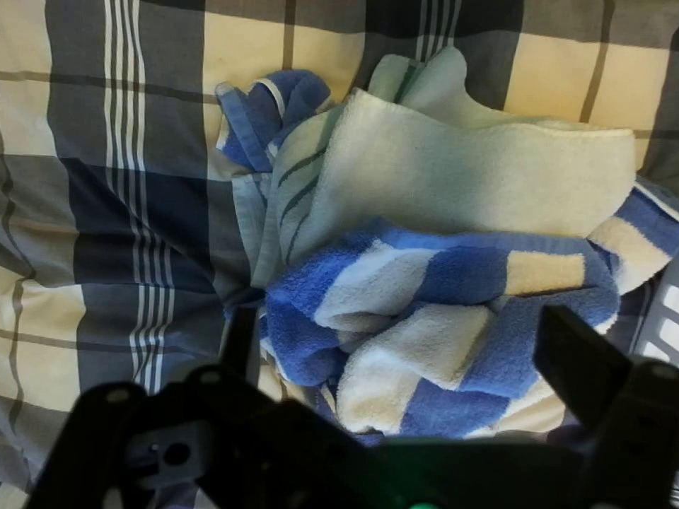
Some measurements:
Which one is farther, camera-wise: the pale towel at <470, 170> or pixel <129, 326>?
Pixel <129, 326>
Checking: how far is pixel <331, 75> from the pale towel at <470, 170>? Round it.
7 inches
Is the gap between the camera and pixel <225, 103> smaller than 10 inches?
No
What depth does the camera see pixel <501, 370> at? Round it.
15 inches
